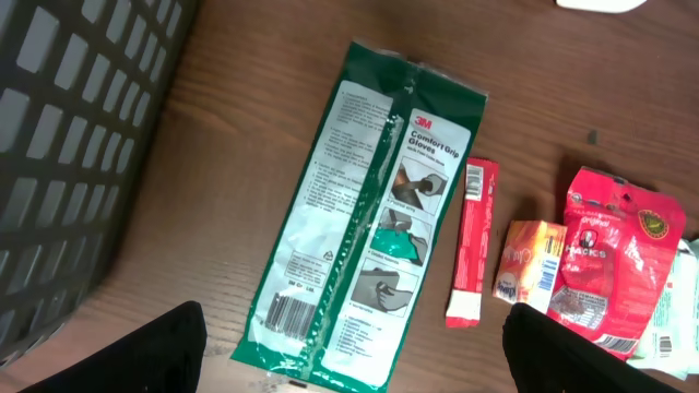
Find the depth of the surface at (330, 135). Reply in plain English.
It's 12.4in away.
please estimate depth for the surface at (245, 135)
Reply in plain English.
12.5in from the camera.
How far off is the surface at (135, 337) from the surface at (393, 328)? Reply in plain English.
approx 10.4in
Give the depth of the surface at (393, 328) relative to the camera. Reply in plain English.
Somewhere near 12.1in.
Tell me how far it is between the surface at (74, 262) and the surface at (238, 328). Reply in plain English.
I'd say 5.3in.
